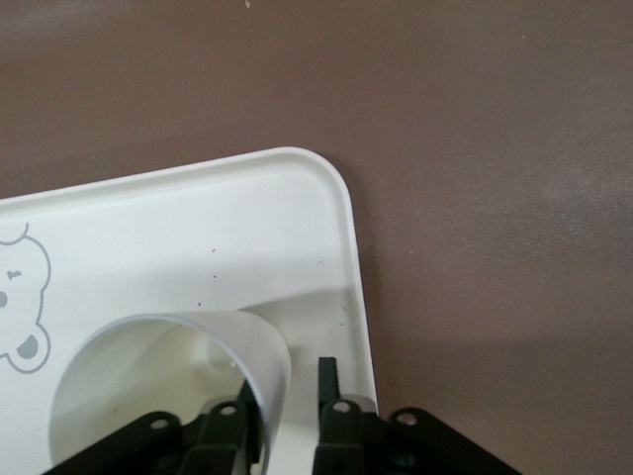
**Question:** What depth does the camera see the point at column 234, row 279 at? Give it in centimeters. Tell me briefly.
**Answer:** The point at column 234, row 279 is at a depth of 20 centimeters.

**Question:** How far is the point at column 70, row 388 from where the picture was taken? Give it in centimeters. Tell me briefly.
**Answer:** The point at column 70, row 388 is at a depth of 15 centimeters.

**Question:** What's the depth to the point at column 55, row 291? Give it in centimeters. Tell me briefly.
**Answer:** In this image, the depth of the point at column 55, row 291 is roughly 23 centimeters.

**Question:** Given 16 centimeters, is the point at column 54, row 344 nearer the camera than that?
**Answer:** No

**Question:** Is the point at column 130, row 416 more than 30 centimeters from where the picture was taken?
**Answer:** No

